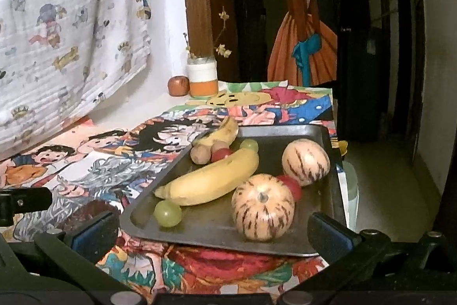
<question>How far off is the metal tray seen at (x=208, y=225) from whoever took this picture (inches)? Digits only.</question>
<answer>10.4</answer>
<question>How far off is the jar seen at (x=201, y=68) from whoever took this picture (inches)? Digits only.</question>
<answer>30.0</answer>
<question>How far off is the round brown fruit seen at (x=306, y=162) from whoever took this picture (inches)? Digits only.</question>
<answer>11.1</answer>
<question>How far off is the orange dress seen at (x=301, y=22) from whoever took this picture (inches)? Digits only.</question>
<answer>46.3</answer>
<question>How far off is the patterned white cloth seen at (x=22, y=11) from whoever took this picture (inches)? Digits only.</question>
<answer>15.1</answer>
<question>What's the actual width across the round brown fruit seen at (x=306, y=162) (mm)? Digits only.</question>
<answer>49</answer>
